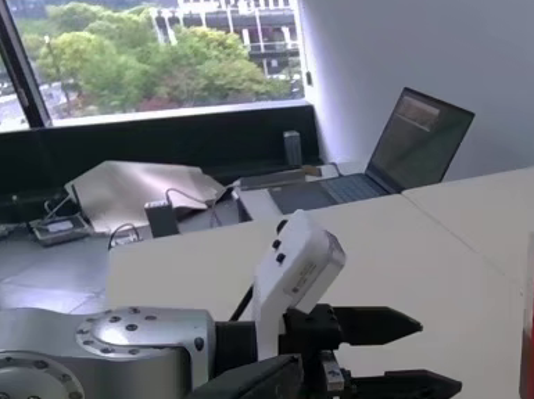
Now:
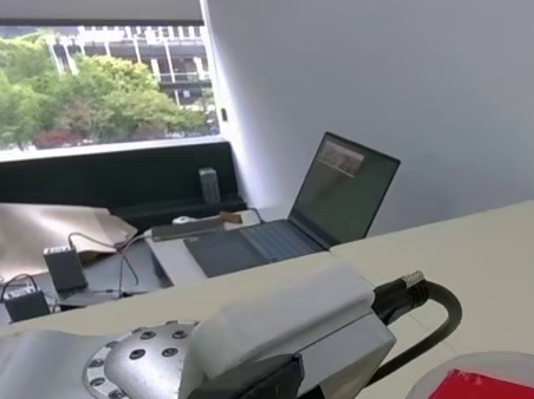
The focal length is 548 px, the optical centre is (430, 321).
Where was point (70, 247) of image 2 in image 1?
[167, 202]
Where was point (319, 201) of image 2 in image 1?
[394, 155]
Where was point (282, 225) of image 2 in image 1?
[359, 178]
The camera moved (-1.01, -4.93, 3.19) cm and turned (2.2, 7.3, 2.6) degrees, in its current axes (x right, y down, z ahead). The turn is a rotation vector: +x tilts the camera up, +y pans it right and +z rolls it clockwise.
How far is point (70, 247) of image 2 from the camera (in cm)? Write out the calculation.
Same point in image 1: (167, 202)
Lens distortion: too large to triangulate
Depth by eye: about 133.0 cm
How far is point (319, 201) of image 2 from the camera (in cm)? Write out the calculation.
Same point in image 1: (394, 155)
Lens distortion: small
Without the rotation = (394, 155) rotated by (-2.2, -7.3, -2.6) degrees = (317, 178)
Disparity in y = 178 - 201 = -23 px
Pixels from centre = 178 - 321 = -143 px
Depth = (focal length * move down - pixels from centre * move ahead) / disparity = (548 * (-4.93) - (-143) * 3.19) / (-23) = (-2701.64 - (-456.17)) / (-23) = -2245.47 / (-23) = 97.6 cm
